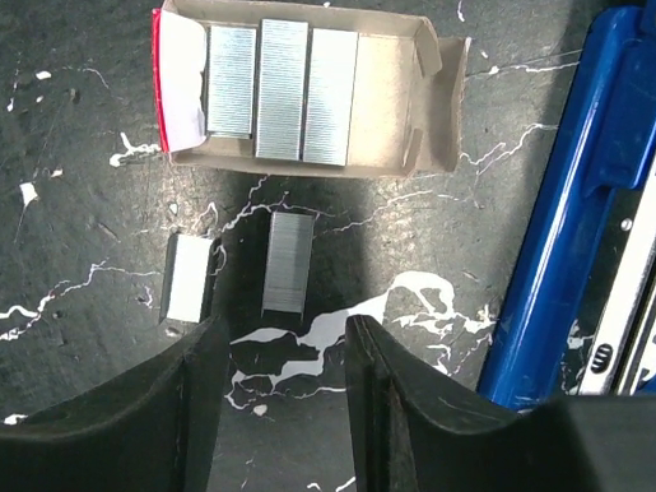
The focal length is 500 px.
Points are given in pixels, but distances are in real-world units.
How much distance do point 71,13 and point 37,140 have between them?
0.037m

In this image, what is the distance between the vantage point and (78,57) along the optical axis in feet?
0.457

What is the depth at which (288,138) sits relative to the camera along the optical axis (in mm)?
138

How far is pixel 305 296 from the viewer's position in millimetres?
157

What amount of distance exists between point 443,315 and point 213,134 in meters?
0.090

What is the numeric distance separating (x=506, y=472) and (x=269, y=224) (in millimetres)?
116

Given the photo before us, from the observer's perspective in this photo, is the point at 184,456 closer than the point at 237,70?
Yes

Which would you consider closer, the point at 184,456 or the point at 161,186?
the point at 184,456

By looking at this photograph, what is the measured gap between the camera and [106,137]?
0.144 meters

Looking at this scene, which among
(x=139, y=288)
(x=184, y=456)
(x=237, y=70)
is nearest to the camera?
(x=184, y=456)

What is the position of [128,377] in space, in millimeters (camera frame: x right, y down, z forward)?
(-37, 24, 90)

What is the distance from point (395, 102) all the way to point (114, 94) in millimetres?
80

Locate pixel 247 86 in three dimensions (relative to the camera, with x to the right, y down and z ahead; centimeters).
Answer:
(-2.1, -4.3, 13.5)

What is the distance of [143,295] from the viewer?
0.155 meters

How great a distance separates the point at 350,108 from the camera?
139 millimetres

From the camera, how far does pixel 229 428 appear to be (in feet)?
0.544

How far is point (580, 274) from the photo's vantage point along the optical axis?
141mm

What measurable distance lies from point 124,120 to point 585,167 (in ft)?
0.432

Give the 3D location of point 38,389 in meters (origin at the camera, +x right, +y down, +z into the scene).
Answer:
(-0.095, 0.047, 0.160)

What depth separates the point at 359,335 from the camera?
0.394ft

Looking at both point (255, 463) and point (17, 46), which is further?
point (255, 463)

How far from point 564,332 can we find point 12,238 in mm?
167

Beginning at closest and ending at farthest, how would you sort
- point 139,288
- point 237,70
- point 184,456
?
1. point 184,456
2. point 237,70
3. point 139,288
